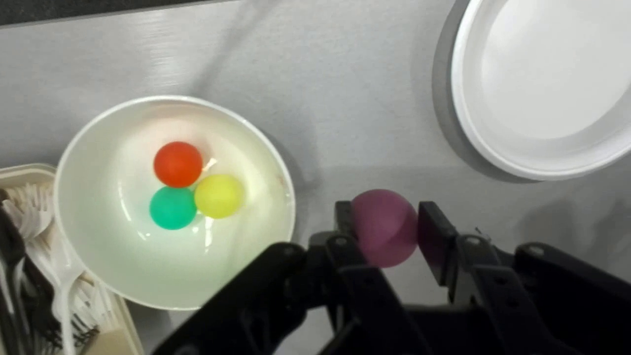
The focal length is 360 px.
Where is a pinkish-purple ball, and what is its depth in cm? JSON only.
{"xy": [385, 230], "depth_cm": 17.7}
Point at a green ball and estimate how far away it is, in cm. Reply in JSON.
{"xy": [172, 207], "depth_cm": 31.2}
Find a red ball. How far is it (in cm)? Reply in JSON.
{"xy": [178, 164], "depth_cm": 30.7}
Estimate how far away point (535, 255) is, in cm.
11.5
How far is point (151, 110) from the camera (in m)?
0.273
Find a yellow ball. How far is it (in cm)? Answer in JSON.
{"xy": [220, 195], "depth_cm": 31.7}
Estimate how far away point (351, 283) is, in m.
0.096
